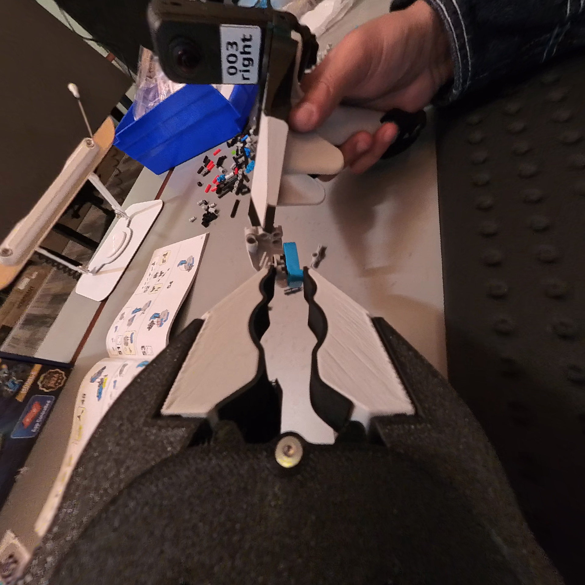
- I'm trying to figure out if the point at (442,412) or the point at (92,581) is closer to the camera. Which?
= point at (92,581)
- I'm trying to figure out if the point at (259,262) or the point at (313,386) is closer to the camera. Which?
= point at (313,386)
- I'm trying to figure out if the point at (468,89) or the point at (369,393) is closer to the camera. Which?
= point at (369,393)
